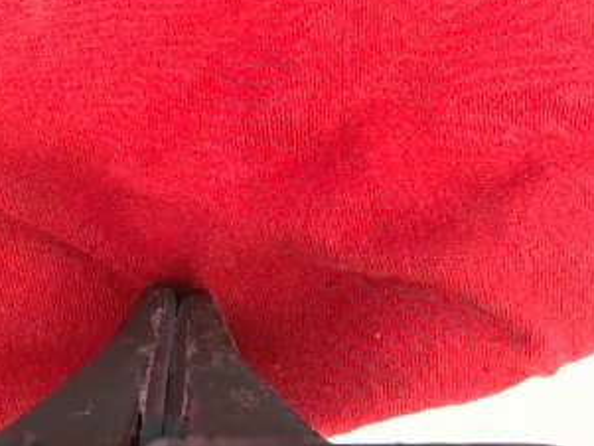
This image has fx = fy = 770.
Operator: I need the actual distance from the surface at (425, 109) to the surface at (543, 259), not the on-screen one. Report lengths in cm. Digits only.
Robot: 3.6
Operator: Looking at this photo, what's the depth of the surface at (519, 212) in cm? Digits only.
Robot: 14.1
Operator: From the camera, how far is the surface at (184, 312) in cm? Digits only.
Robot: 12.8
